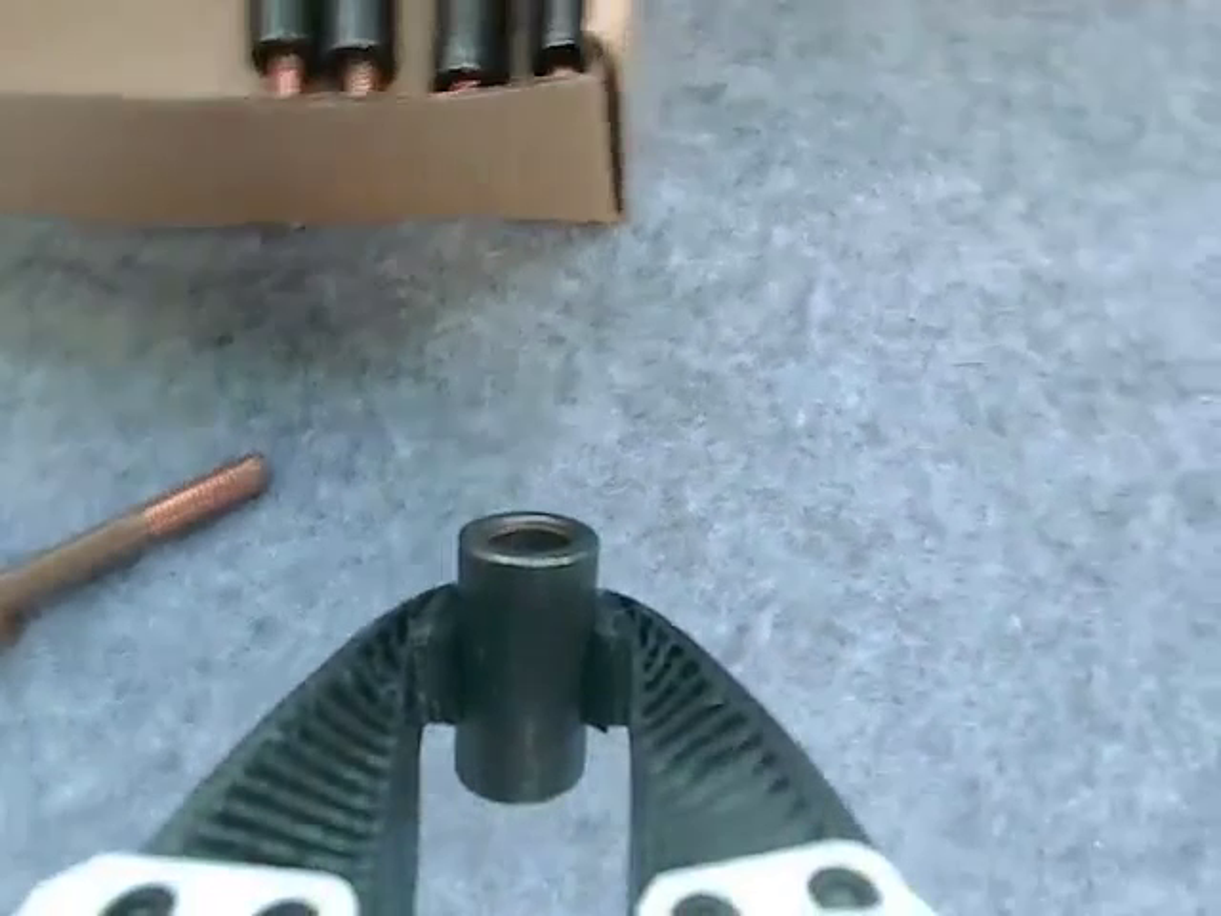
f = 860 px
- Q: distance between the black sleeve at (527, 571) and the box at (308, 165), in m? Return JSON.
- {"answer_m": 0.113}
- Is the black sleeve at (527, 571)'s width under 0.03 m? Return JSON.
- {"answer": true}
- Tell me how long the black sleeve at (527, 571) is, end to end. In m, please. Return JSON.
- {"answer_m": 0.040}
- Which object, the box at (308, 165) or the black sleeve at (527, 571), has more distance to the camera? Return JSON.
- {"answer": "box"}
